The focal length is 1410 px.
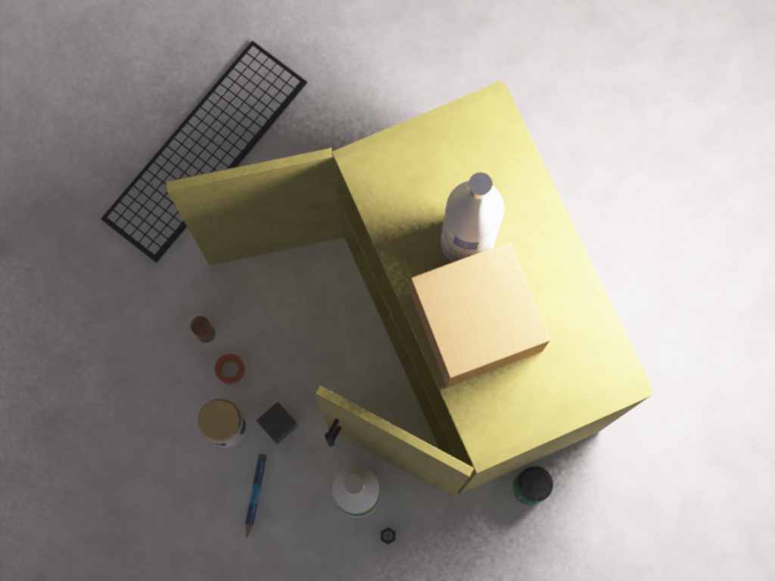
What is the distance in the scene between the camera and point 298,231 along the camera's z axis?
2440 millimetres

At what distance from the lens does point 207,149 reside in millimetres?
2568

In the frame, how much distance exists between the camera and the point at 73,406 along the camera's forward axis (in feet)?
8.171

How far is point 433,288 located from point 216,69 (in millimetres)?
890

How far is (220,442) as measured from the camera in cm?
237.3

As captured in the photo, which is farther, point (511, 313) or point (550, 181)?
point (550, 181)

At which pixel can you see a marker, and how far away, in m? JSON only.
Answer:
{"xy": [255, 492], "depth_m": 2.446}

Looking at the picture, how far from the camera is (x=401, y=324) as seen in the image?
7.408 feet

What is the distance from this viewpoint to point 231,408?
237.9 cm

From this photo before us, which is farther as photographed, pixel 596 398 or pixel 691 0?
pixel 691 0

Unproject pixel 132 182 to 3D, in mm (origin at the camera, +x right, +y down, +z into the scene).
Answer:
(-462, -195, 2558)

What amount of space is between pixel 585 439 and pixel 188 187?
87.0 centimetres

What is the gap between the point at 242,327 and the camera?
2.519m

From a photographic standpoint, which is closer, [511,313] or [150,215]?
[511,313]

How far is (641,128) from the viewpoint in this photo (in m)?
2.594

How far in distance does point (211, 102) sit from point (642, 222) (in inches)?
32.10

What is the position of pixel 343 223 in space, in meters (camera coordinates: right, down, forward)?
(-0.076, -0.115, 2.430)

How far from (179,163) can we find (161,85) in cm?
16.3
